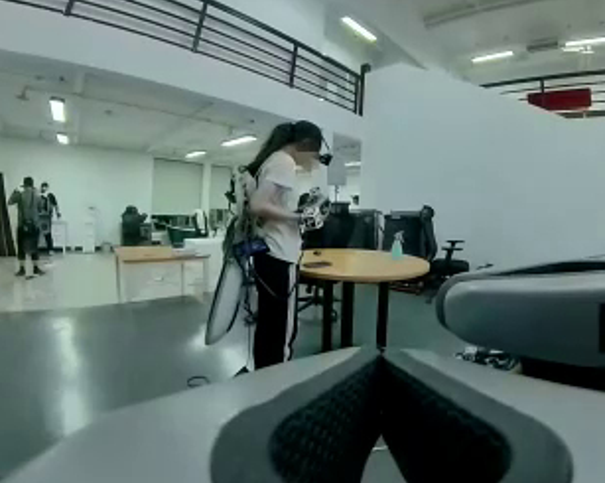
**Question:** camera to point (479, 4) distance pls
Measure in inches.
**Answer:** 179.9 in

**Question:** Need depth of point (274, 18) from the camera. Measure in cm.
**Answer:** 379.7 cm

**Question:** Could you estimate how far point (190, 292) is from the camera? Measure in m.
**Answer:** 3.821 m

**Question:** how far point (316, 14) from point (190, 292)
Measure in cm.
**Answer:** 474.3 cm

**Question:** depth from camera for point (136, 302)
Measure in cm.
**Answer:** 328.0 cm

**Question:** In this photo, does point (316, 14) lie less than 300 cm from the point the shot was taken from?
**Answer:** No

